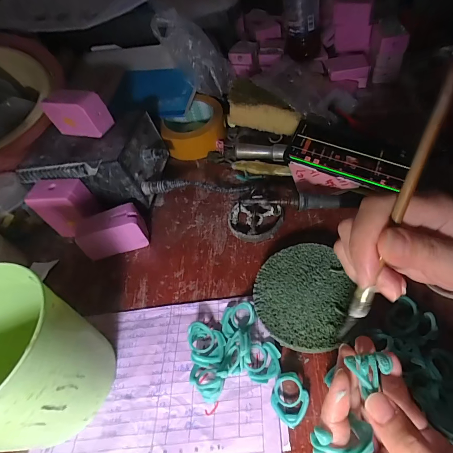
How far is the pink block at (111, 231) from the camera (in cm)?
36.2
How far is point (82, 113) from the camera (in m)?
0.359
